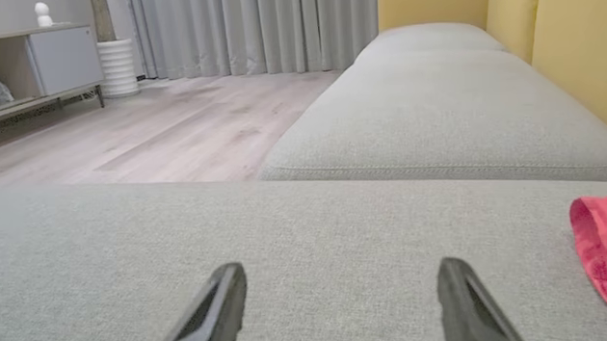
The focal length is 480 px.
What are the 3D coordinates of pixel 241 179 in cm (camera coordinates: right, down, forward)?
(-21.4, 3.5, 168.0)

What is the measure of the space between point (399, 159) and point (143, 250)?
0.393m

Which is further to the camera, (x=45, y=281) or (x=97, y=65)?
(x=97, y=65)

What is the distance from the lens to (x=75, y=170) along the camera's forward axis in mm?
1955

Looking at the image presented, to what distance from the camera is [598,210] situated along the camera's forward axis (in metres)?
0.281

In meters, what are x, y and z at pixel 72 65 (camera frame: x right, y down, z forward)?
(-1.325, -0.591, 2.926)

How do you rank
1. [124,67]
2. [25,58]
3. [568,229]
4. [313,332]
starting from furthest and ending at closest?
[124,67], [25,58], [568,229], [313,332]

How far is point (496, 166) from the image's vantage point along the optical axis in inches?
24.41

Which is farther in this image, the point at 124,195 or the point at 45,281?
the point at 124,195

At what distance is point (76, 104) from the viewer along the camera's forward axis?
11.249ft

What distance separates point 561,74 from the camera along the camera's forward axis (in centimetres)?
114.9

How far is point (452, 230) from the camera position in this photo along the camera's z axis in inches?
13.72

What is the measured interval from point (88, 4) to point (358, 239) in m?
3.803

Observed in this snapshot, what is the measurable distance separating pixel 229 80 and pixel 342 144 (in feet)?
10.744

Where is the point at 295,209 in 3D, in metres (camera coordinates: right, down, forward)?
(-0.007, 0.035, 0.419)

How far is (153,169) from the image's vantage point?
1890 millimetres

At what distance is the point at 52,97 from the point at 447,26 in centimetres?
214.5

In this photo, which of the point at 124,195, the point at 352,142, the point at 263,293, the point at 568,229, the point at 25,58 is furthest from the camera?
the point at 25,58

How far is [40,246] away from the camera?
1.329 ft

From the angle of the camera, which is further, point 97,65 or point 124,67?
point 124,67

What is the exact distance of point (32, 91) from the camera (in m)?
2.731

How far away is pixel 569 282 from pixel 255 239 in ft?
0.723

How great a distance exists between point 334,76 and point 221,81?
3.013 ft
